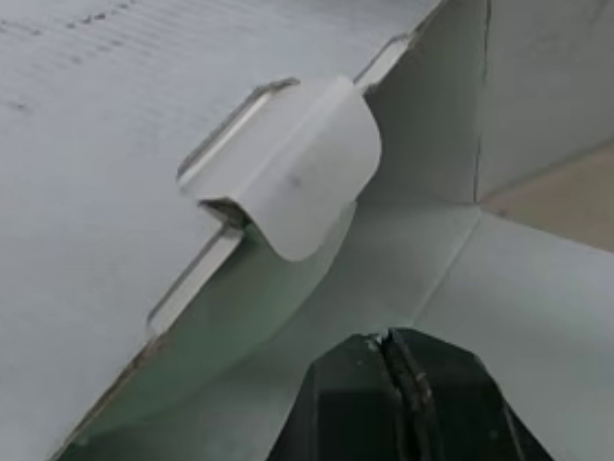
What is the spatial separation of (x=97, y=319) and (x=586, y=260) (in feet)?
0.46

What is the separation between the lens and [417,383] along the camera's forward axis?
79 mm

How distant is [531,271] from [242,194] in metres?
0.11

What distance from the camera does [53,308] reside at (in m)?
0.11

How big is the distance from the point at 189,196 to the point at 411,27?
2.06 inches

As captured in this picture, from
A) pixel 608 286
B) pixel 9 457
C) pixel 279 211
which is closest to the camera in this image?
pixel 9 457

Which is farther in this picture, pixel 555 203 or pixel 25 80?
pixel 555 203

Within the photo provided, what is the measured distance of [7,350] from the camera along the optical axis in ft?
0.35

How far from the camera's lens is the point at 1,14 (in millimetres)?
155

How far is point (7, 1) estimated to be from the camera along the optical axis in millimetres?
158

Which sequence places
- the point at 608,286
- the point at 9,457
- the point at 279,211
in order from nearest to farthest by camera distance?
the point at 9,457 < the point at 279,211 < the point at 608,286

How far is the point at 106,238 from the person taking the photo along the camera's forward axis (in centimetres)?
11.8

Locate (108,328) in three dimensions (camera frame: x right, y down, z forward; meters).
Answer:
(-0.025, 0.012, 0.108)

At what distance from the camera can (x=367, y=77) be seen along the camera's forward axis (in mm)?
141

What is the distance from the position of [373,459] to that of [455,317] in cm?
13.6

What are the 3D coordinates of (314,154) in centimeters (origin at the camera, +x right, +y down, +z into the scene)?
(0.1, -1.1, 12.9)

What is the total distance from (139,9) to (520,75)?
3.69 inches

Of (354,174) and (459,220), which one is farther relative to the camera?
(459,220)

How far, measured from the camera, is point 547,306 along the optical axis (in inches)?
7.90

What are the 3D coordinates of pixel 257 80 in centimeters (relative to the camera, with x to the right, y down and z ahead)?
(-0.8, -2.4, 14.1)

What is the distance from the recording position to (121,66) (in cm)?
14.4
